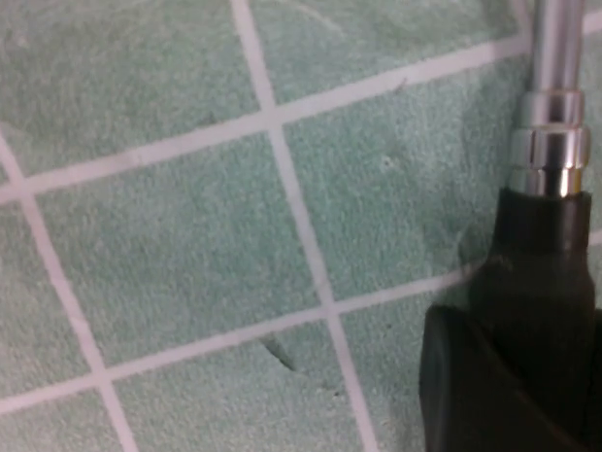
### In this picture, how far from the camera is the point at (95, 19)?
4.2 inches

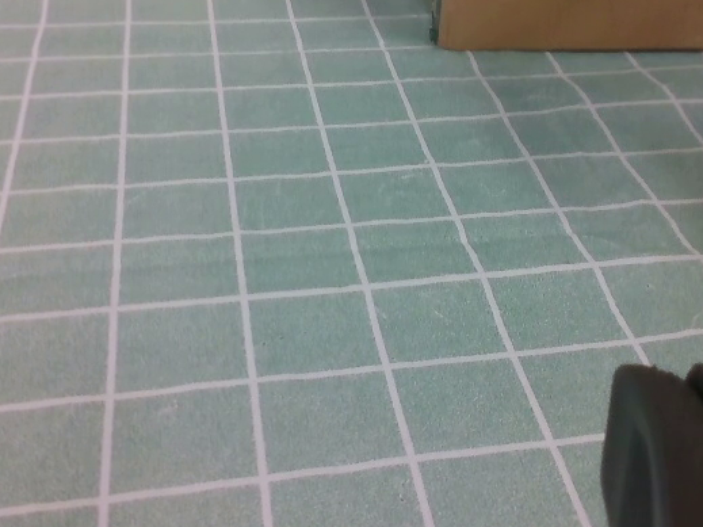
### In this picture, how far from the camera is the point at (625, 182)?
15.4 inches

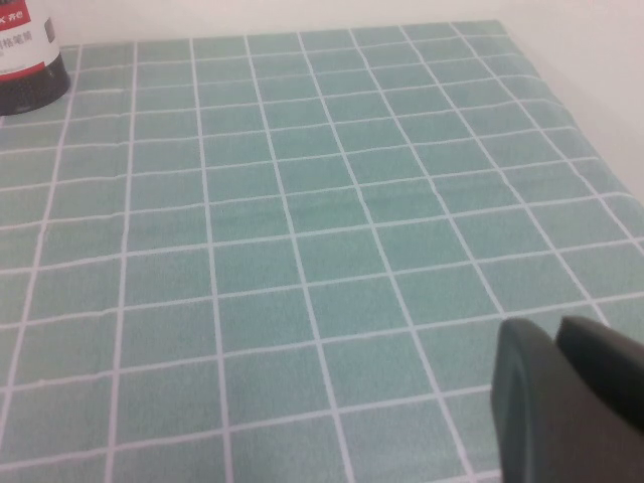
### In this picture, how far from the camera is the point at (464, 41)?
21.8 inches

